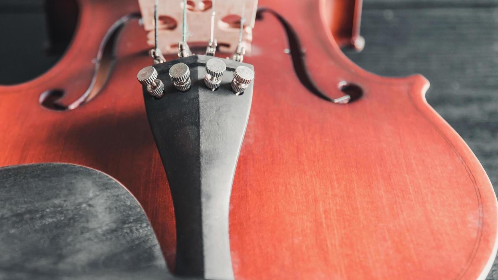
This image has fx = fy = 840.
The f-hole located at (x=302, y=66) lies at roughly 32.4 cm from the camera.
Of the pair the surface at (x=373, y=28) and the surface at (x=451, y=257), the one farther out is the surface at (x=373, y=28).
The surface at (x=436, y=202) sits 26.4 cm from the camera.
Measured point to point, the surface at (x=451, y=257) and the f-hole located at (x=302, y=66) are 10.5 cm apart.
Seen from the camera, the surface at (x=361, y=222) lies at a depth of 25.5 cm.
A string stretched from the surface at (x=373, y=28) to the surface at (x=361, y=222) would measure 18.6 cm.
